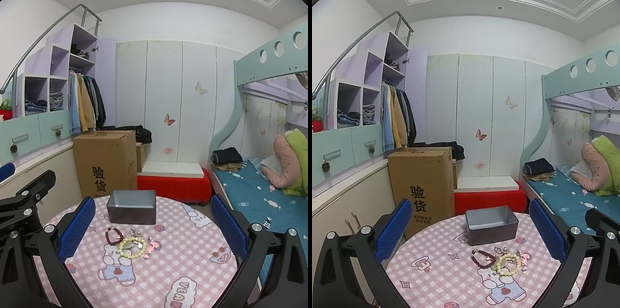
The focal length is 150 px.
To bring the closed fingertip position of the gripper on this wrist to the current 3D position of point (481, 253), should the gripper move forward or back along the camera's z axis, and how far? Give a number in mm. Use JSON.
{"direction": "forward", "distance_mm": 202}

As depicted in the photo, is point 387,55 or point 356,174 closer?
point 356,174

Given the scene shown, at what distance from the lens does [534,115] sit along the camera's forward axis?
159.9 centimetres

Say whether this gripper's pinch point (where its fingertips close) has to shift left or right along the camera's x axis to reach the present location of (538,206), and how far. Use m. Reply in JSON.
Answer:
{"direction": "right", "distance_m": 0.048}

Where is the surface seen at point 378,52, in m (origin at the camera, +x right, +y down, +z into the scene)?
(-0.762, -0.873, 0.862)

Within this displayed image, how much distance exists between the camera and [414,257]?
12.09 inches

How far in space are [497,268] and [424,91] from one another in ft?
5.483

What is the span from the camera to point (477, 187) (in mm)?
1472

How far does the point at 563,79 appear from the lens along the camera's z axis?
1.058 m

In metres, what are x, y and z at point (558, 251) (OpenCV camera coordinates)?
(0.051, 0.054, 0.056)

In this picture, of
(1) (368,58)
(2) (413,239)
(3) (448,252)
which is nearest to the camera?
(3) (448,252)

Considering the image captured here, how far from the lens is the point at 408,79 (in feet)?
4.701

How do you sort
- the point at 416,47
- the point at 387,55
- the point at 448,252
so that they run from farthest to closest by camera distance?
the point at 416,47
the point at 387,55
the point at 448,252

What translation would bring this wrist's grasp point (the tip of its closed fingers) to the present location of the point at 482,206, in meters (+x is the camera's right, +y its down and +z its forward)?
(0.163, 0.506, 1.315)

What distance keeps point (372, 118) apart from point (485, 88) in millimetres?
1214

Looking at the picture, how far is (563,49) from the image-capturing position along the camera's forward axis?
4.509ft

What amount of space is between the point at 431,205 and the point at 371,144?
644mm

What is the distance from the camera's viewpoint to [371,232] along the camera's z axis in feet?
0.202

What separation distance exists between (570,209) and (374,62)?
80.79 inches

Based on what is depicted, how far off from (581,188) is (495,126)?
3.937ft

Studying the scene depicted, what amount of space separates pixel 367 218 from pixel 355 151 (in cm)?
42.8

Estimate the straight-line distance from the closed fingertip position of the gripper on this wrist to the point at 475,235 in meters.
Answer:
0.288

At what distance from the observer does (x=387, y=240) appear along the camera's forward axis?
67mm

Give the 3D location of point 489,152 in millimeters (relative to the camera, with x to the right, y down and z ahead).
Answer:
(271, -19, 1712)

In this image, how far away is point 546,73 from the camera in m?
1.474

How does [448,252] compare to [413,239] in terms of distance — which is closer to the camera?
[448,252]
